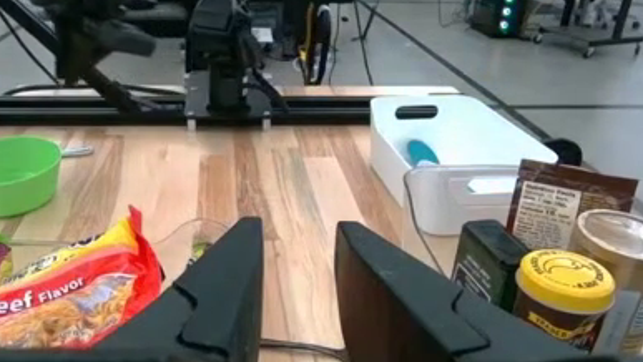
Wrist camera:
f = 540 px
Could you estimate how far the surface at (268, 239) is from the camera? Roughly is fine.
Roughly 21 inches from the viewpoint.
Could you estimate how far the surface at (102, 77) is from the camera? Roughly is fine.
Roughly 28 inches from the viewpoint.
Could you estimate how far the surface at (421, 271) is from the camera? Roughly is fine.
Roughly 3 inches from the viewpoint.
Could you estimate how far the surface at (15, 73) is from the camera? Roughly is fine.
Roughly 112 inches from the viewpoint.
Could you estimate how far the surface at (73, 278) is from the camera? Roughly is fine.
Roughly 11 inches from the viewpoint.
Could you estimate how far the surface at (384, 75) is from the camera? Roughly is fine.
Roughly 154 inches from the viewpoint.
